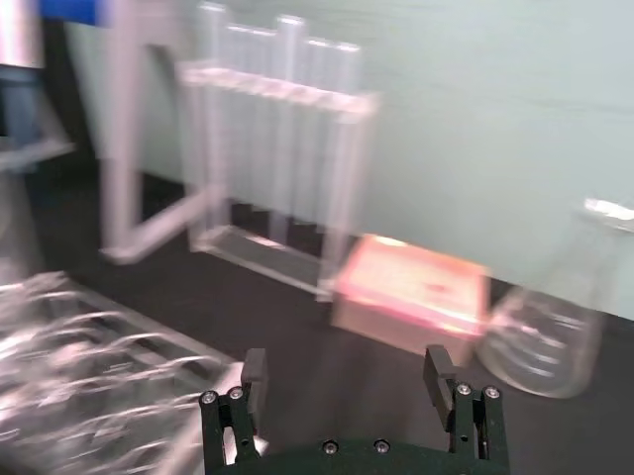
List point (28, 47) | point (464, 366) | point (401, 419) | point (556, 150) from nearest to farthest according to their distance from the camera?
1. point (401, 419)
2. point (464, 366)
3. point (28, 47)
4. point (556, 150)

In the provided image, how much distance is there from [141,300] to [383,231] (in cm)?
56.0

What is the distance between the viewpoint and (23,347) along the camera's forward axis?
0.966ft

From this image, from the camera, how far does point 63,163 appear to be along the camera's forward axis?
1.820ft

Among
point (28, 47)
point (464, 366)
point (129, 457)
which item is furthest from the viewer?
point (28, 47)

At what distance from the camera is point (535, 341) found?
30.9 centimetres

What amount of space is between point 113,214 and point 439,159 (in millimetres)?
546

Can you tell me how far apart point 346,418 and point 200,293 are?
0.177m

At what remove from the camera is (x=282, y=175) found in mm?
839

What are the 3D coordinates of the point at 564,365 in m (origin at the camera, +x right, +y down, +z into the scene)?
(0.199, 0.103, 0.311)

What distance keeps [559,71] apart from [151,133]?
2.690ft

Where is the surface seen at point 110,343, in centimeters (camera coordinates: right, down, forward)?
(-16.6, 8.6, 31.3)

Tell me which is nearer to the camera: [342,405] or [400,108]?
[342,405]

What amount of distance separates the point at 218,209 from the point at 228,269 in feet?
0.230

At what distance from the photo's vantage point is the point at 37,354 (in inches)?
11.51

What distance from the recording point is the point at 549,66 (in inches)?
22.39

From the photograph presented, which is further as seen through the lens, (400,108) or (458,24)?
(400,108)

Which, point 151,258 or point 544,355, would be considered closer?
point 544,355

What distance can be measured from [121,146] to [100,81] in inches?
26.67

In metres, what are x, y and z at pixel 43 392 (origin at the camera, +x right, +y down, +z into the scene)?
(-0.191, 0.108, 0.270)

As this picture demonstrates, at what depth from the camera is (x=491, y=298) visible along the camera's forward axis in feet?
1.354

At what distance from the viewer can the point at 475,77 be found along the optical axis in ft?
2.003

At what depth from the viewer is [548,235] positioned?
27.92 inches
